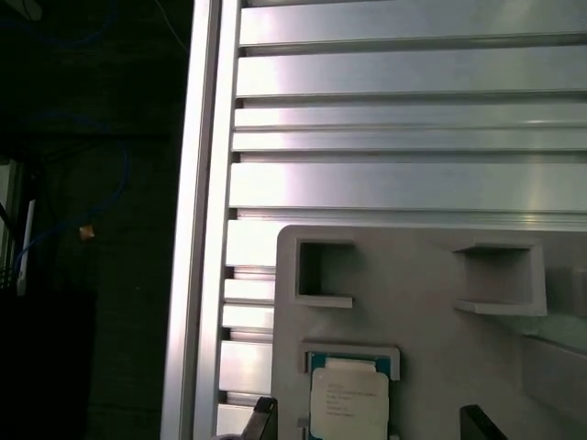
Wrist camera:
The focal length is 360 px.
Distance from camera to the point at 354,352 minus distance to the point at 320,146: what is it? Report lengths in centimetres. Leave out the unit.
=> -3.6
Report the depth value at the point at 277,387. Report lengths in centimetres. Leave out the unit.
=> 22.2
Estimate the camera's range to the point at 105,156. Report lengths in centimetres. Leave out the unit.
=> 119.8
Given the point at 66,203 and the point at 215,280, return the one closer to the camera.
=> point at 215,280
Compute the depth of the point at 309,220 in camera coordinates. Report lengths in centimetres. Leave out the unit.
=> 24.3
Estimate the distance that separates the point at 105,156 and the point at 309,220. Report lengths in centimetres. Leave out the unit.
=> 116.9
